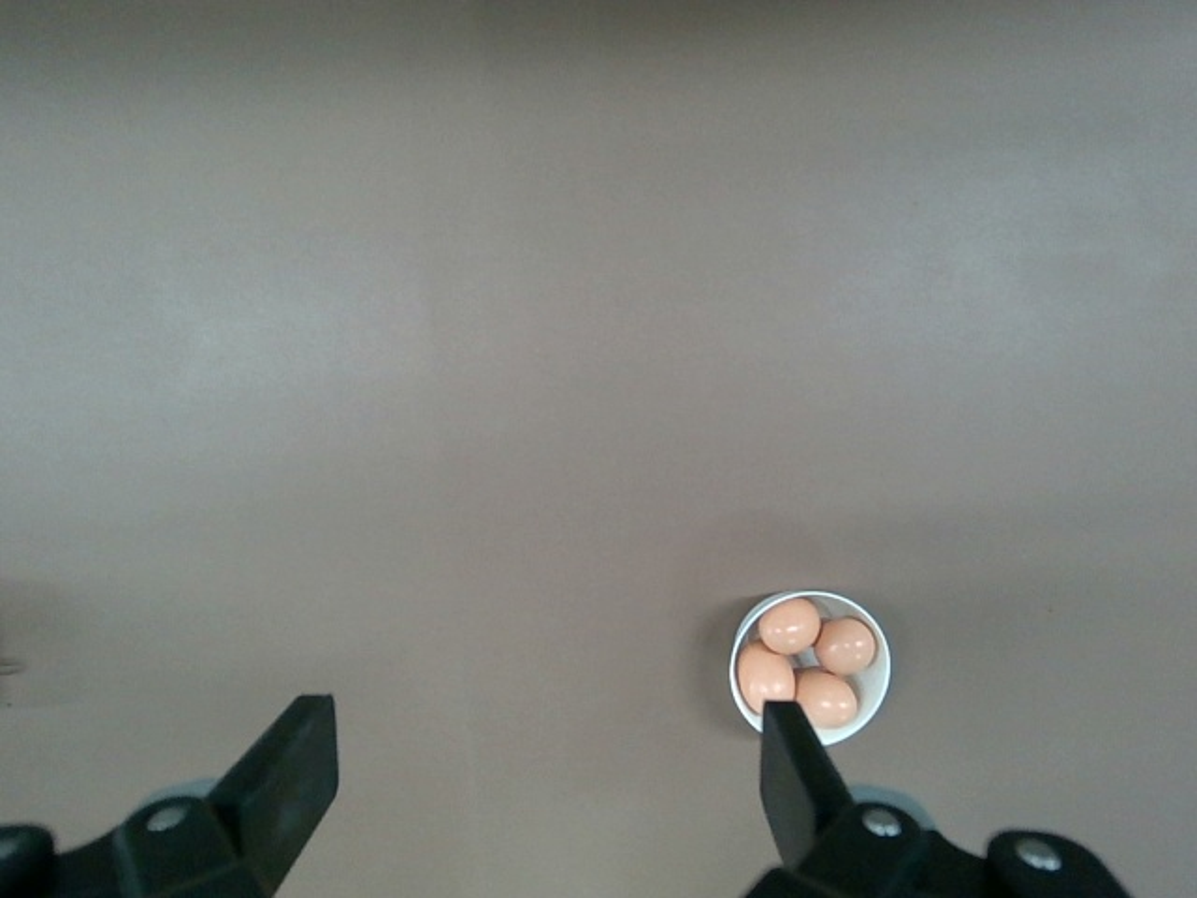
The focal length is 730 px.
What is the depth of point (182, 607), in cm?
56.9
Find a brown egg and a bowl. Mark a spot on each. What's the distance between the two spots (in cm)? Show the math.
Brown egg: at (762, 672), depth: about 52.9 cm
Bowl: at (870, 683), depth: about 53.3 cm
Gap in the image plane: about 8.2 cm
Depth gap = 53.3 - 52.9 = 0.4 cm
Total distance = sqrt(gap in the image plane^2 + depth gap^2) = sqrt(8.2^2 + 0.4^2) = 8.2 cm
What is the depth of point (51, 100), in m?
0.54
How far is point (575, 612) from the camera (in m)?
0.57
